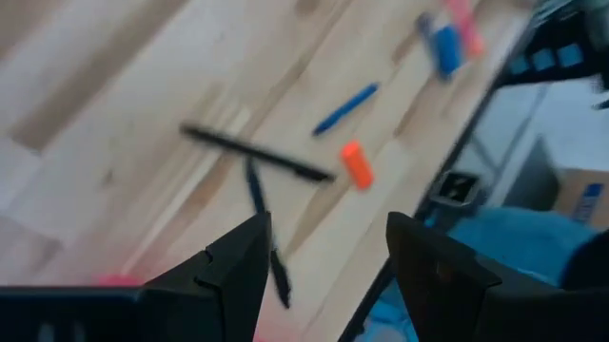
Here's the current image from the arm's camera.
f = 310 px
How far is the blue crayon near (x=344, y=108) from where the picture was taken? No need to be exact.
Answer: About 298 millimetres.
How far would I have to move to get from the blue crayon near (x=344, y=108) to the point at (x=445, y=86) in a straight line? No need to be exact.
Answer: roughly 159 millimetres
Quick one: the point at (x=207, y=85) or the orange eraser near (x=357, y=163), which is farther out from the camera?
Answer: The orange eraser near (x=357, y=163) is the more distant one.
